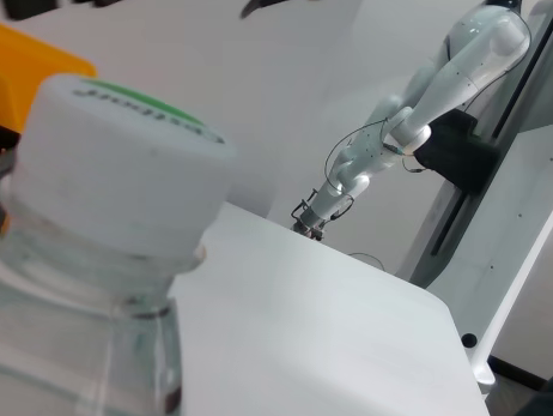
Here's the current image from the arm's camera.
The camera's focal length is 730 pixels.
From the viewpoint of this photo, the spot at pixel (116,233) is 0.10 meters away.
From the viewpoint of this photo, the spot at pixel (397,211) is 2.18 meters away.
From the viewpoint of this photo, the spot at pixel (328,387) is 0.46 meters away.
From the viewpoint of this photo, the spot at pixel (269,266) is 0.62 meters away.
From the viewpoint of this photo, the spot at pixel (363,127) is 1.96 meters away.
From the viewpoint of this photo, the spot at pixel (536,35) is 1.89 meters away.
